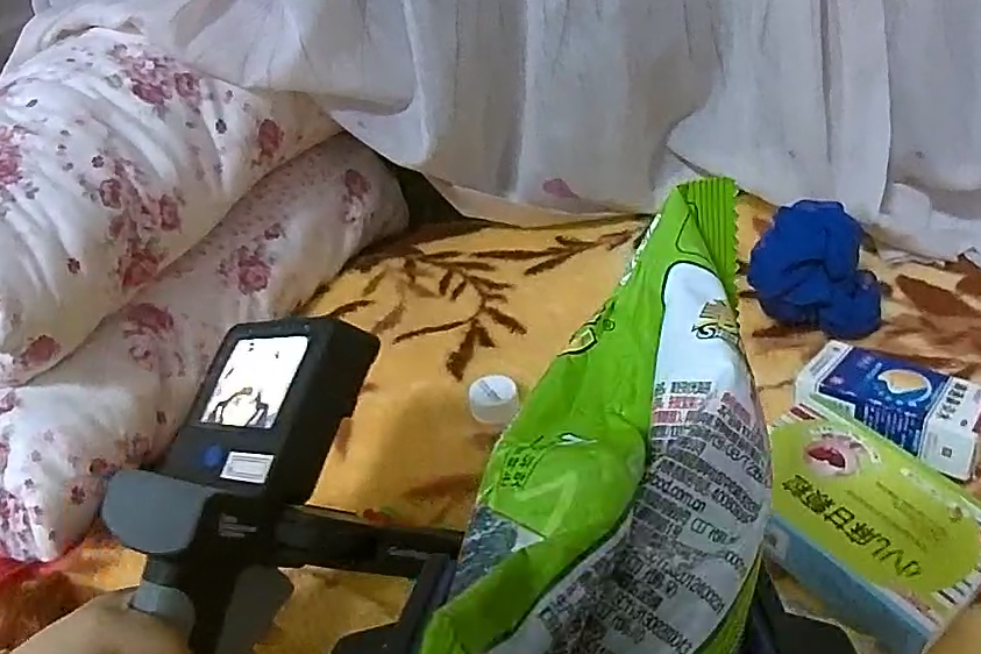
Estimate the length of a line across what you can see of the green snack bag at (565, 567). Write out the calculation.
True span ~ 4.1 cm
Edges: (461, 555), (752, 591)
Span in the image = sqrt((752 - 461)**2 + (591 - 555)**2) = 293 px
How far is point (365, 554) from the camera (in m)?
0.262
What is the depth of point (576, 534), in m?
0.090
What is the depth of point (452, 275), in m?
0.640
